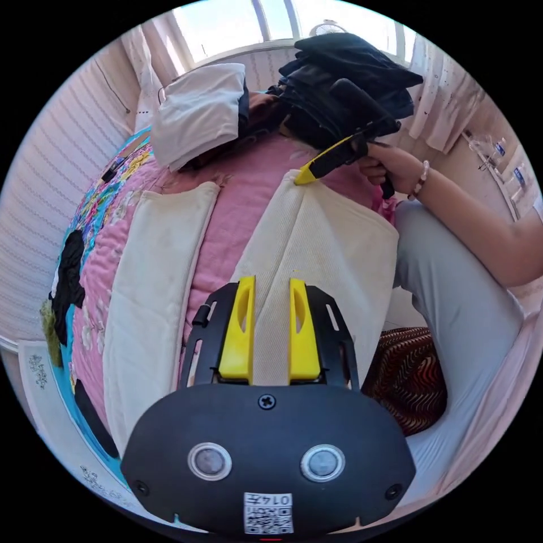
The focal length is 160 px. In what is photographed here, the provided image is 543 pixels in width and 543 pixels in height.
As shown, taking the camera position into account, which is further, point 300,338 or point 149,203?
point 149,203

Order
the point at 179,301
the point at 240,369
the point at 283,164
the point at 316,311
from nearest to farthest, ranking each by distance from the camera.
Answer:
1. the point at 240,369
2. the point at 316,311
3. the point at 179,301
4. the point at 283,164

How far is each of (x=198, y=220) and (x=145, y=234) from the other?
150 mm

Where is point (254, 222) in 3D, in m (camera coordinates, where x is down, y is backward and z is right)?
(-0.090, -0.251, -0.033)

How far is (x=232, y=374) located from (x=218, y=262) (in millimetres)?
208

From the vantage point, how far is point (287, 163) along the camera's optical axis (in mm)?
293

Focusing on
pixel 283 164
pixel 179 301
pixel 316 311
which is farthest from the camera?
pixel 283 164

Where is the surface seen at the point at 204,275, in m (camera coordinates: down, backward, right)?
(-0.002, -0.242, -0.113)

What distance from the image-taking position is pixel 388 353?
13.77 inches

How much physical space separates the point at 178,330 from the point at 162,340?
41 millimetres

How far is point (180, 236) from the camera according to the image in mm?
258

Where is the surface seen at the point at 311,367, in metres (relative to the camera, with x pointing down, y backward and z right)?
(0.040, -0.063, 0.017)

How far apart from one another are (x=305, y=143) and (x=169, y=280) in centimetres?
43.4

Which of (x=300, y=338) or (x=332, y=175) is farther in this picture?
(x=332, y=175)

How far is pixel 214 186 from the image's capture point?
0.268m

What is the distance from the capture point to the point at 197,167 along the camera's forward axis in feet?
1.094

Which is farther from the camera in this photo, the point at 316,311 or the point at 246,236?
the point at 246,236

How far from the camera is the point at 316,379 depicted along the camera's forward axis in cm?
6.1

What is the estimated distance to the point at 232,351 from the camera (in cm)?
6.8

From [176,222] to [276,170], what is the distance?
9.05 inches

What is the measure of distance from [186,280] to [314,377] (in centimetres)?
24.5

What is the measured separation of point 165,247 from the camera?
0.259 meters

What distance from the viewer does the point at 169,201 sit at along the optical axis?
0.291m
